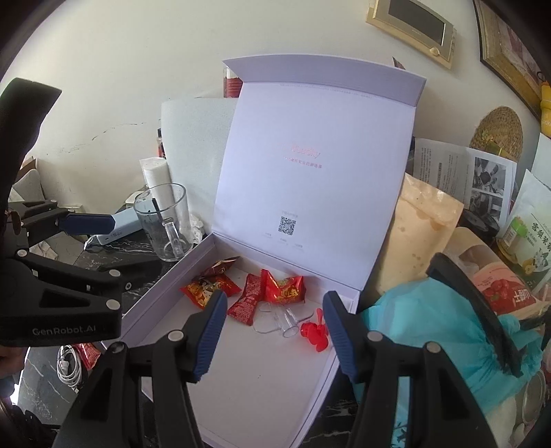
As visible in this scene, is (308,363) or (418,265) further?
(308,363)

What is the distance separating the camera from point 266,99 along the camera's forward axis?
0.229 metres

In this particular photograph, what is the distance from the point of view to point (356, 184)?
0.691ft

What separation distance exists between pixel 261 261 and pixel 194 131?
22.5 cm

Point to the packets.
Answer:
(282, 289)

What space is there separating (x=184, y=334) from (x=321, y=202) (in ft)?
0.647

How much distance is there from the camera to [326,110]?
0.205 metres

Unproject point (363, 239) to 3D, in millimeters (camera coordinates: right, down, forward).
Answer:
(99, 1, 221)

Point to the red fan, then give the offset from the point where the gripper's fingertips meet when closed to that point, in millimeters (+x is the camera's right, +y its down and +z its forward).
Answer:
(314, 336), offset (48, 81, 104)

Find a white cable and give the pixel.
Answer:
[69,365]

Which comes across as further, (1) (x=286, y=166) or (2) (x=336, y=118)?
(1) (x=286, y=166)

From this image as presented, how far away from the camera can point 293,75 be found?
195mm

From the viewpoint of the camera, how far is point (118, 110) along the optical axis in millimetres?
408

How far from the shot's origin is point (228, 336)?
0.241m

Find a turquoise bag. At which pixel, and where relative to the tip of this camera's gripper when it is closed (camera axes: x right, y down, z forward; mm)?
(440, 331), offset (114, 27, -27)

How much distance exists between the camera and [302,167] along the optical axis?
0.758 ft

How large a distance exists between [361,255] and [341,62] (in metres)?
0.209

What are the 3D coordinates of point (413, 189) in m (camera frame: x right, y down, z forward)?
(0.145, -0.052, 0.182)

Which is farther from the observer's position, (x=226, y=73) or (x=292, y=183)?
(x=226, y=73)

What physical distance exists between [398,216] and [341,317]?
0.162 m

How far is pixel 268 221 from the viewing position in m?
0.263
